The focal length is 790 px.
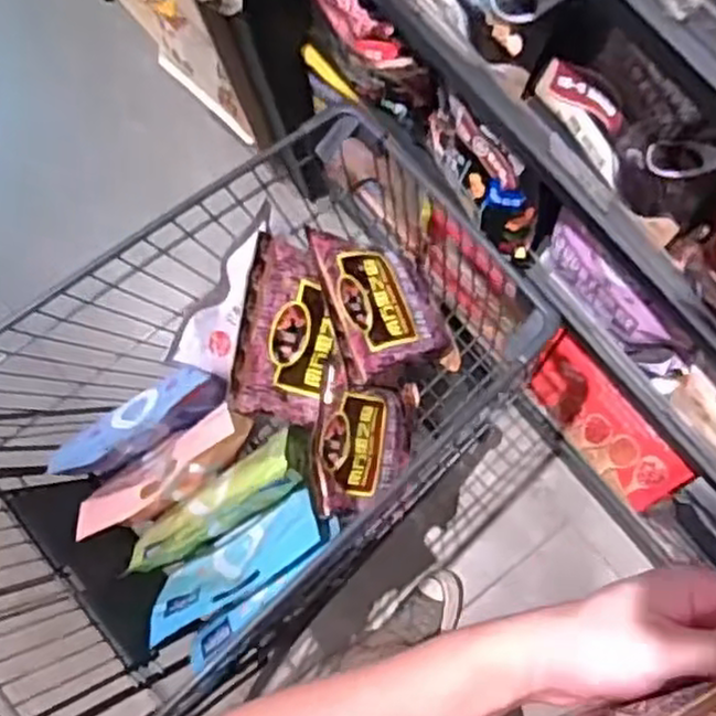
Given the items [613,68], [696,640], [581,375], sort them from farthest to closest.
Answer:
[581,375] > [613,68] > [696,640]

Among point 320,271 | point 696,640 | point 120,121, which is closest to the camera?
point 696,640

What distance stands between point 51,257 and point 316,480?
3.429 feet

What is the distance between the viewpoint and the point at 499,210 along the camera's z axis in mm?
999

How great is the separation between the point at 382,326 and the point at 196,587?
0.388m

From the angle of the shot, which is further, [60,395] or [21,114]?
[21,114]

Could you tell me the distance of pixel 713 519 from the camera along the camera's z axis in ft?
3.358

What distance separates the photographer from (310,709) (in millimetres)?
385

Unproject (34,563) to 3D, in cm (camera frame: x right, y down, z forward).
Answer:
(-37.5, 23.8, 87.5)

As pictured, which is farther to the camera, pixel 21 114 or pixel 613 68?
pixel 21 114

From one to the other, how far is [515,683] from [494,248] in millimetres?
711

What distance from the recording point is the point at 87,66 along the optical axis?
1.946 meters

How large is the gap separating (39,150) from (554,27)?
136.4cm

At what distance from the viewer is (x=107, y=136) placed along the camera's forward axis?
1.816 meters

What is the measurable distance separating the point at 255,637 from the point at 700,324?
1.918 ft

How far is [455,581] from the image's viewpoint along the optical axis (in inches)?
53.60

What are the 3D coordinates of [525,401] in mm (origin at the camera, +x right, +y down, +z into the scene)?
(289, 81, 1366)

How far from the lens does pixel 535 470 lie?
4.767 ft

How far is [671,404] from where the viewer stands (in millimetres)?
1031

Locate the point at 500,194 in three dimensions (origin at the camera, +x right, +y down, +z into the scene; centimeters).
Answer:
(16.7, -18.1, 98.1)

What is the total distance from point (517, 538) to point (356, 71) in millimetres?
822

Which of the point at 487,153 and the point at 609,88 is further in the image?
the point at 487,153

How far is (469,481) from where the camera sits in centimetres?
145.4
